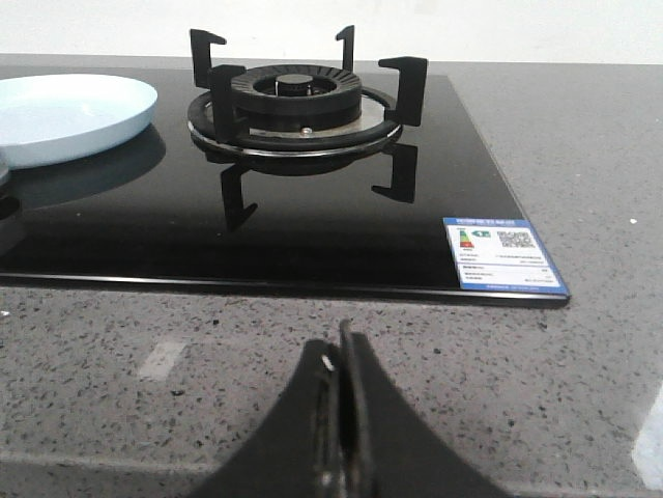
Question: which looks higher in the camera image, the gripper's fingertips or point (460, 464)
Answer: The gripper's fingertips are higher in the camera image.

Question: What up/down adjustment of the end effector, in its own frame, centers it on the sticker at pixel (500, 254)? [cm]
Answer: Move the gripper 2.6 centimeters down.

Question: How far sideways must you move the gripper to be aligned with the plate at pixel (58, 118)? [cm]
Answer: About 22.5 centimeters to the left.

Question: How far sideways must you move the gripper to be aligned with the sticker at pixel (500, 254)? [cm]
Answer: About 8.1 centimeters to the right.

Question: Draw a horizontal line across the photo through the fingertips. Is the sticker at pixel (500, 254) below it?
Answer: No.

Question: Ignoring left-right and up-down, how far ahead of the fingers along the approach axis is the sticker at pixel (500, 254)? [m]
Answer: Looks like 0.136 meters.

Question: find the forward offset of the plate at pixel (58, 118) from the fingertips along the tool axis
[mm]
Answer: Approx. 326 millimeters.

